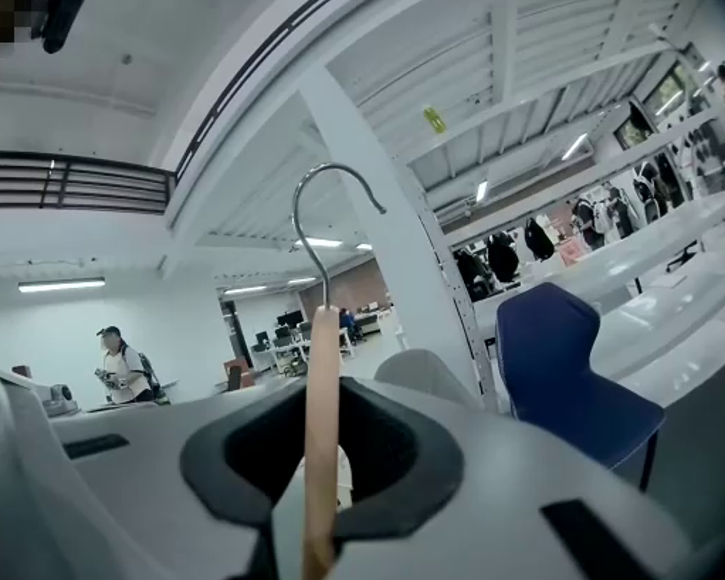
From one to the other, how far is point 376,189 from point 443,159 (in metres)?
0.519

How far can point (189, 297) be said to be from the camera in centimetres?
306.0

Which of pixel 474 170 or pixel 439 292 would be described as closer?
pixel 439 292

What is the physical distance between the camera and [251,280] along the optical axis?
15.492ft

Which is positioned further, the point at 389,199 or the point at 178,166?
the point at 178,166

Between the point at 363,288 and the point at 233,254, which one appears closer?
the point at 233,254

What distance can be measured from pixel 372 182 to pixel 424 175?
1.571 ft

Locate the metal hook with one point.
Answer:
[329,168]

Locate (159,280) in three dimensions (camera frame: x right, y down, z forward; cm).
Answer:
(-335.3, -10.9, 262.6)

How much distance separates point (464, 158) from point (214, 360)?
4269 mm

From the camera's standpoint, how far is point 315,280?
5.696 metres

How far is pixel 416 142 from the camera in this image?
7.695 feet

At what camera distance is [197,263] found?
124.09 inches

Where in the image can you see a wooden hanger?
[321, 387]

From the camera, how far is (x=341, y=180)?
2.653 m

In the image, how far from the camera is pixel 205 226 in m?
1.944

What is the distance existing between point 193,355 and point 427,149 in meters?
4.016

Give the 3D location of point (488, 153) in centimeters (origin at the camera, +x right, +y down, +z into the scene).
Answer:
(83.8, -84.6, 114.5)

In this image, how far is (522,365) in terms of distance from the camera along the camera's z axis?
61.6 centimetres
